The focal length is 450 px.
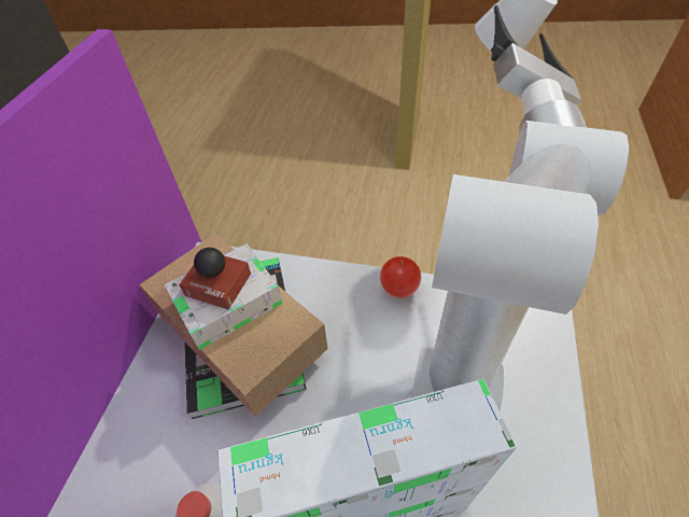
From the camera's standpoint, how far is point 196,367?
26.56 inches

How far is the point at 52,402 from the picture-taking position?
557mm

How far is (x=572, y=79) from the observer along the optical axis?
57.5 cm

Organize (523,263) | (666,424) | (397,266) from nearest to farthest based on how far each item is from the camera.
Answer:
(523,263) → (397,266) → (666,424)

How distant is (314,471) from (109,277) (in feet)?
1.493

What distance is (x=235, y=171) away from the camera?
2209 mm

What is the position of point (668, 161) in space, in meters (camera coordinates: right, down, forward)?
(1.457, -0.439, 2.031)

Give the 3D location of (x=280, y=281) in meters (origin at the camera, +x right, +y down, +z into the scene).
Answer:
(-0.109, 0.040, 0.771)

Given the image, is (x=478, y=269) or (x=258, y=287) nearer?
(x=478, y=269)

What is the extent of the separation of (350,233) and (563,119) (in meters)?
1.459

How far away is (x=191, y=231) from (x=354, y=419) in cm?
60.1

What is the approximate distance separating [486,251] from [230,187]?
6.465 feet

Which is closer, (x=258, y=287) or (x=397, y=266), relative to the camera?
(x=258, y=287)

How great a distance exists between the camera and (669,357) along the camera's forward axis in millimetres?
1508

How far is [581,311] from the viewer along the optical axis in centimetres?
163.2

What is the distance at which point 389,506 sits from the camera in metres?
0.372

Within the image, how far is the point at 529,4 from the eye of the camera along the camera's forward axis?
60.1 centimetres

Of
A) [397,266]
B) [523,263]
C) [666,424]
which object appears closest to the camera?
[523,263]

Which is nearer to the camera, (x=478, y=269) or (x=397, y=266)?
(x=478, y=269)

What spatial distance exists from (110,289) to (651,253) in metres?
1.932

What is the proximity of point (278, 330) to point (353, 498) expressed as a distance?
1.088 ft

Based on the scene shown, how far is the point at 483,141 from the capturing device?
2.285 metres

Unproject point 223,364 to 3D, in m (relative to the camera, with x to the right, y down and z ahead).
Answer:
(-0.160, 0.140, 0.595)
